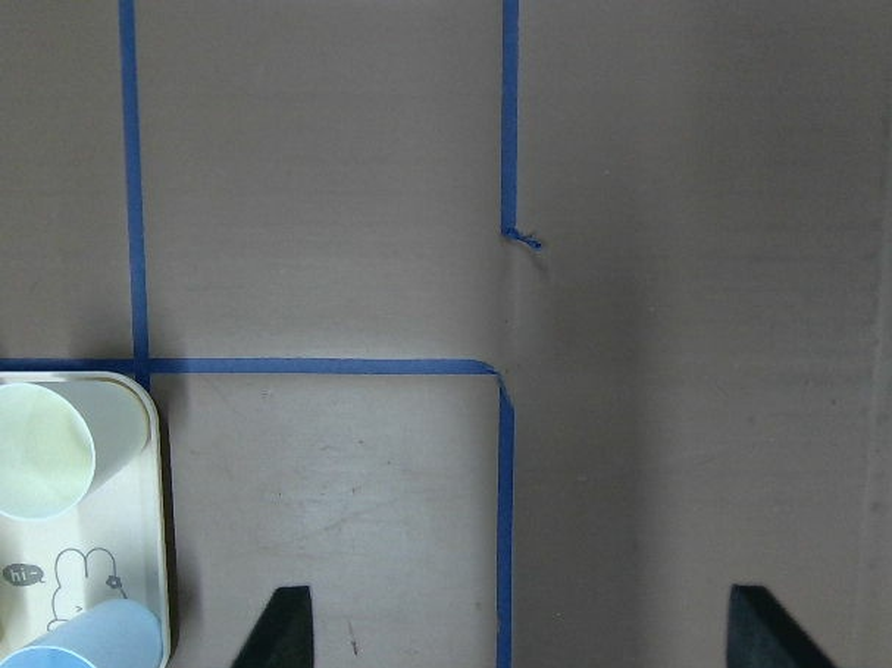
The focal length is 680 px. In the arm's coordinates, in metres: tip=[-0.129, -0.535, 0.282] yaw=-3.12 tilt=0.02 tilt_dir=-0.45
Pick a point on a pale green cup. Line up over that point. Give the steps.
Pale green cup: pixel (43, 457)
Spot straight below the gripper: (502, 401)
Error right in the image: about -0.295 m
Error up in the image: about -0.031 m
Image right, in the arm's axes = (cos(yaw), sin(yaw)) = (cos(-3.12), sin(-3.12)) = (-1.000, -0.022)
Image up, in the arm's axes = (-sin(yaw), cos(yaw)) = (0.022, -1.000)
Move = error right * image right + error up * image up = -0.295 * (-1.000, -0.022) + (-0.031) * (0.022, -1.000) = (0.294, 0.037) m
New position = tip + move = (-0.129, -0.535) + (0.294, 0.037) = (0.165, -0.498) m
Length of the move = sqrt(0.294^2 + 0.037^2) = 0.296 m
Lined up to begin with (within 0.02 m)? 0.296 >= 0.02, so no
